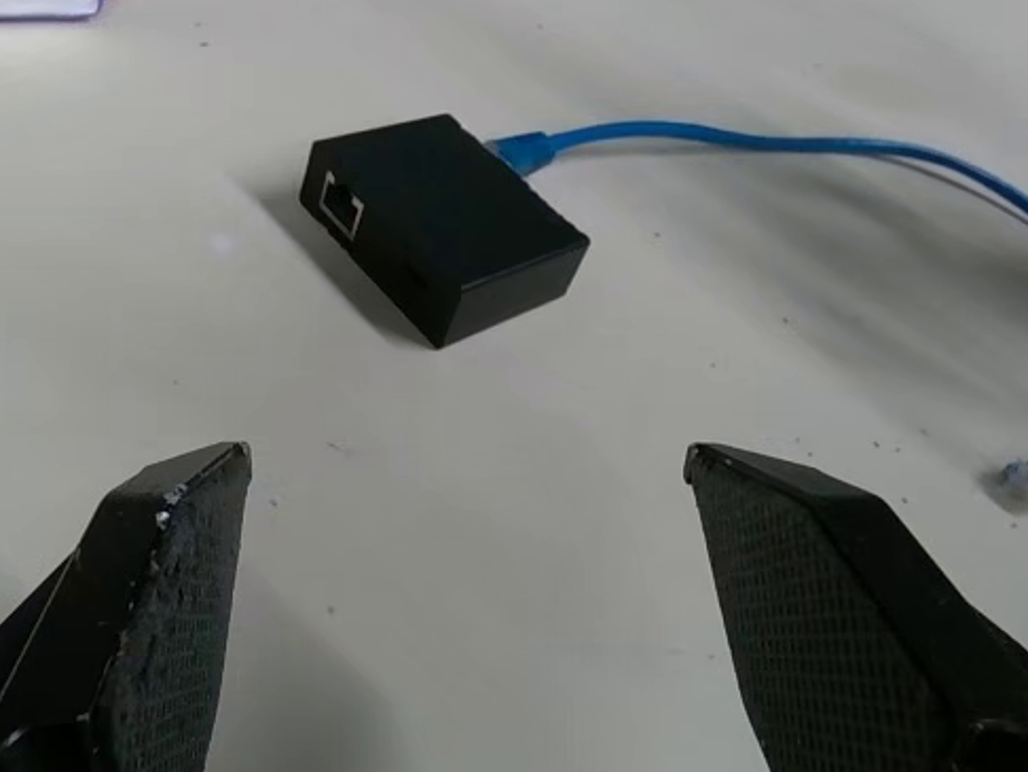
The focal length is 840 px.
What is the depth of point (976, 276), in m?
0.28
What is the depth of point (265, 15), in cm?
26.3
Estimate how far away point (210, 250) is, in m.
0.19
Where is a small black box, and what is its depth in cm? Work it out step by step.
Position in the image: (451, 233)
Opposite edges: (362, 133), (527, 310)
Size in the image = sqrt((527 - 362)**2 + (310 - 133)**2) = 242 px
Actual size ~ 5.9 cm
Depth = focal length * actual size / size in the image = 840 * 5.9 / 242 = 20.5 cm
